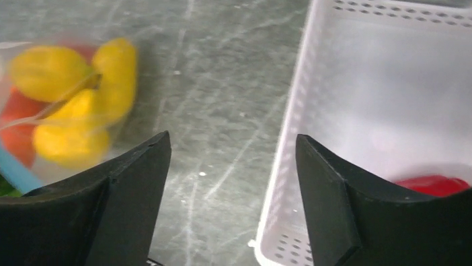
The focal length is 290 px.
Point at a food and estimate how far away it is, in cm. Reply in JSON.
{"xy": [50, 71], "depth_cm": 31.3}
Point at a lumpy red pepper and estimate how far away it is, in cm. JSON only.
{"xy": [436, 185], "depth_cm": 29.8}
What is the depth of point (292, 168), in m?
0.352
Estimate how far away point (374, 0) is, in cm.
30.0
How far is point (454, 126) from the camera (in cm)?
31.4
